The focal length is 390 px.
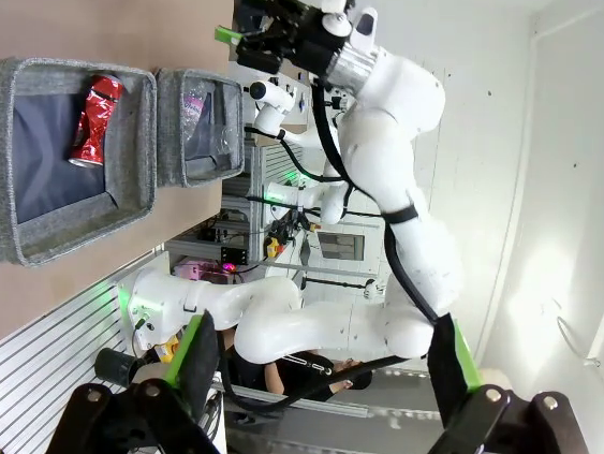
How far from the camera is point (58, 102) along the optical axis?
42.5 centimetres

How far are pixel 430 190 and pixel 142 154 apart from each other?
3.243 metres

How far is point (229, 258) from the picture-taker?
6.676 feet

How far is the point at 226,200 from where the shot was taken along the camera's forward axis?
76.69 inches

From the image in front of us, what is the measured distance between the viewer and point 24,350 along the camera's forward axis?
551 mm

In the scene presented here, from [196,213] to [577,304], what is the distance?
222.3 centimetres

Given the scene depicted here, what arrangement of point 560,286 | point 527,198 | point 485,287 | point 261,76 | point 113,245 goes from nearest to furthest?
point 113,245, point 261,76, point 560,286, point 527,198, point 485,287

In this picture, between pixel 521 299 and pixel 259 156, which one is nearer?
pixel 259 156

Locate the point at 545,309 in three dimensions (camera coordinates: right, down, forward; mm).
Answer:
(1732, 589, 2368)

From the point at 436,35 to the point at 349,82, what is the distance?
3286 mm

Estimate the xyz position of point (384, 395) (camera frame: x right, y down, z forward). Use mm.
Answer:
(832, 1702, 3645)

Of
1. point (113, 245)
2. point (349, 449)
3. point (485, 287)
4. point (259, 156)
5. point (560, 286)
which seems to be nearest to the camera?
point (113, 245)

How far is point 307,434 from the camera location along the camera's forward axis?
2.971 m

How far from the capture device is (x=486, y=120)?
127.65 inches

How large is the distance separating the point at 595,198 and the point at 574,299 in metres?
0.637

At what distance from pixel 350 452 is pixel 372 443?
0.249 meters

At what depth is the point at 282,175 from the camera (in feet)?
7.749

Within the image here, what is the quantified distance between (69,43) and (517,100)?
12.077 ft

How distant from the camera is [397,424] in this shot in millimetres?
3205

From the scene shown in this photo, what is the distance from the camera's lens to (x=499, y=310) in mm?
3375

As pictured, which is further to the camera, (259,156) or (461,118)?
(461,118)

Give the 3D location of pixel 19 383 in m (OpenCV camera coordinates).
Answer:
(-0.508, 0.281, 0.530)

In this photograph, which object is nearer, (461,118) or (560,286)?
(560,286)
